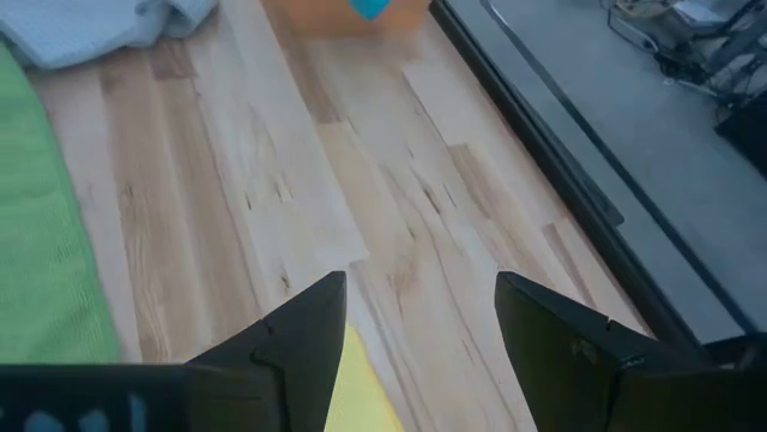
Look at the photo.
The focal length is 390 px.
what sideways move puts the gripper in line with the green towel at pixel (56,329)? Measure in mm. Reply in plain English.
About 224 mm to the left, I think.
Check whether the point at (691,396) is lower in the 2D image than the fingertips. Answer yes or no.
Yes.
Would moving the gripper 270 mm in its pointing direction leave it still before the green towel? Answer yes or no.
No
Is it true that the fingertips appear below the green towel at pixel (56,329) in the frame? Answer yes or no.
No.
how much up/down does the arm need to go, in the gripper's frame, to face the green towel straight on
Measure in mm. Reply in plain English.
Around 99 mm down, I think.
